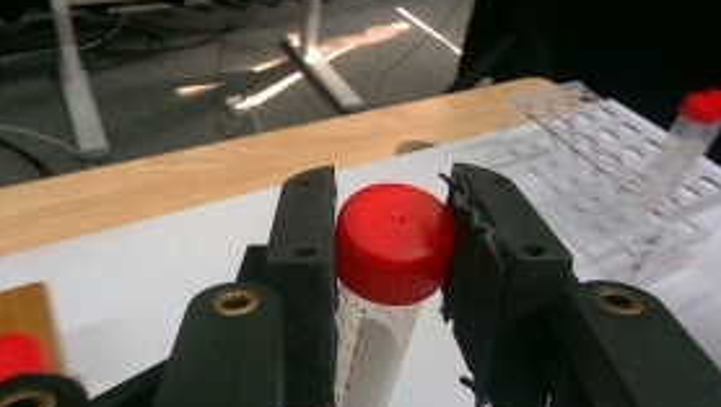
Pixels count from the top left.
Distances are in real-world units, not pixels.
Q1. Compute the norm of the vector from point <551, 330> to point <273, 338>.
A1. 0.037 m.

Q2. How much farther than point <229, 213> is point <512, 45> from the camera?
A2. 1.156 m.

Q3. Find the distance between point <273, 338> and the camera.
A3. 0.061 m.

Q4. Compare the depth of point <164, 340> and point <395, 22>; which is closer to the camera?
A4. Point <164, 340>.

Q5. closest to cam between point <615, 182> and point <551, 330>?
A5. Point <551, 330>.

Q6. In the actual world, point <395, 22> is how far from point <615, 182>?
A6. 2.002 m.

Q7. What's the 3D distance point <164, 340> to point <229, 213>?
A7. 0.113 m.

